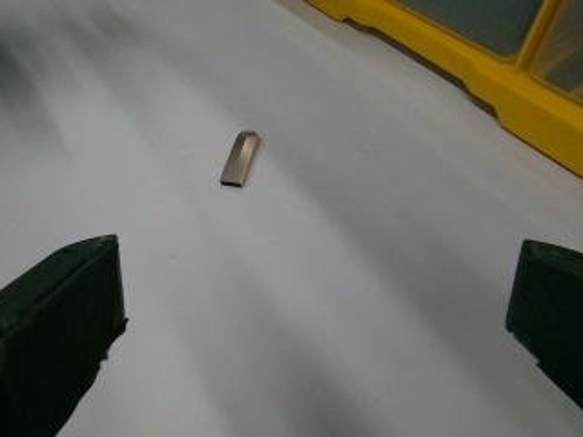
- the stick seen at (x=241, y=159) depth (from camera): 22 cm.
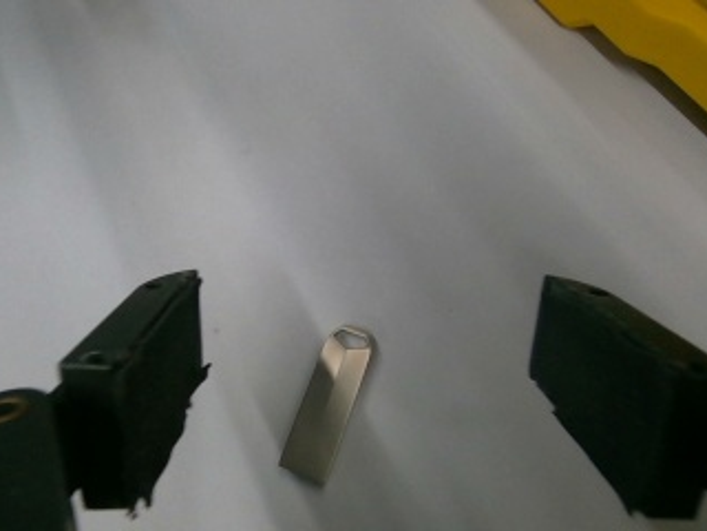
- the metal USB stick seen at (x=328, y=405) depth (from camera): 12 cm.
